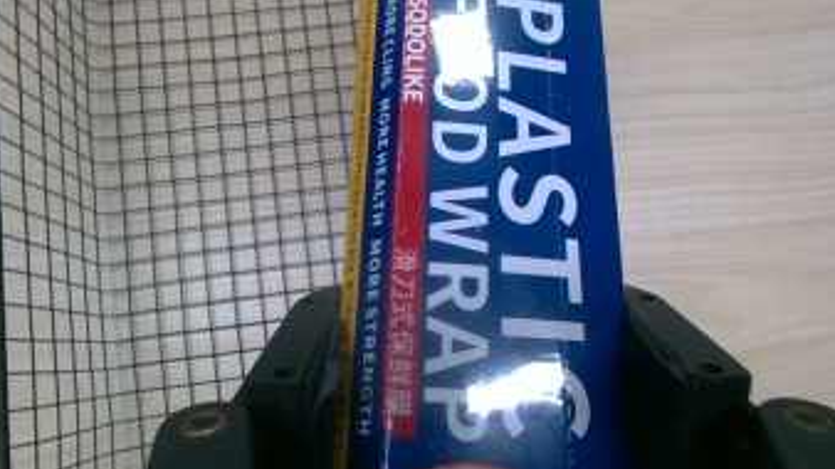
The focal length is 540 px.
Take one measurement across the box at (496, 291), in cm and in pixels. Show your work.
Real size ~ 4.7 cm
Endpoints: (344, 291), (621, 291)
Apparent size = 621 - 344 = 277 px
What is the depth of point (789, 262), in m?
0.293
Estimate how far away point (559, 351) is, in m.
0.086
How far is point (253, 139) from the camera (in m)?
0.283
